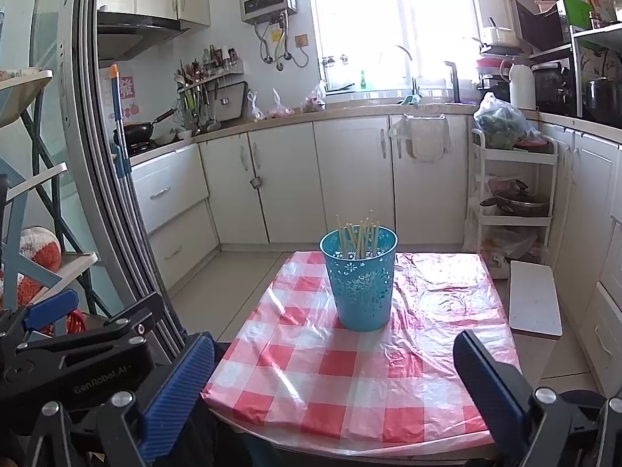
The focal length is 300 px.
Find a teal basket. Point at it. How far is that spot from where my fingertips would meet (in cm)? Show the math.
Where the fingertips would meet: at (336, 335), depth ~ 12.9 cm
Teal basket: at (362, 284), depth ~ 46.2 cm
Ahead = object depth - fingertip depth = 46.2 - 12.9 = 33.3 cm
Right of the fingertips ~ 4.3 cm
Down from the fingertips ~ 1.2 cm
Total distance = sqrt(ahead**2 + right**2 + down**2) = sqrt(33.3**2 + 4.3**2 + 1.2**2) = 33.6 cm
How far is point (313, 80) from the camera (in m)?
1.688
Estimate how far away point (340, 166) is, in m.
1.418
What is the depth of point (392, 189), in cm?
140.4
